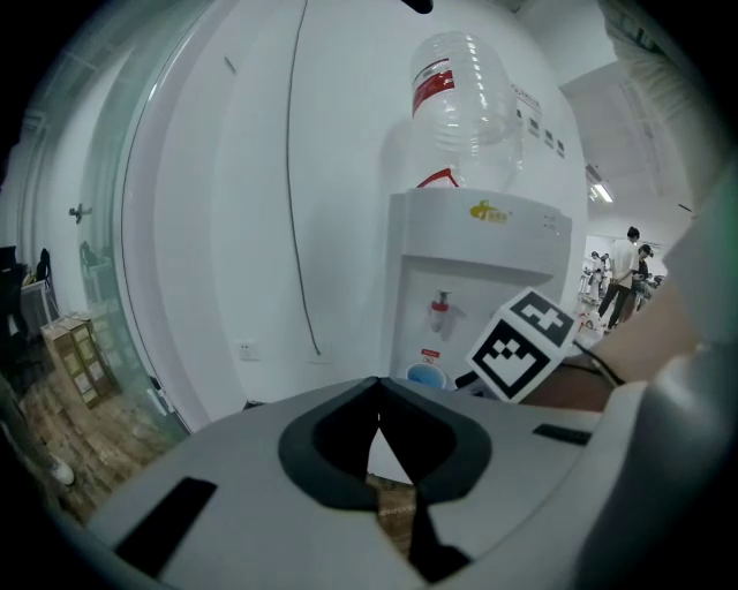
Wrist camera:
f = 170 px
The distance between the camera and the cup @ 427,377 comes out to 31.9 cm.
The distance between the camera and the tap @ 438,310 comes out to 24.8 cm.
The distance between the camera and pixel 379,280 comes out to 52.2 cm.
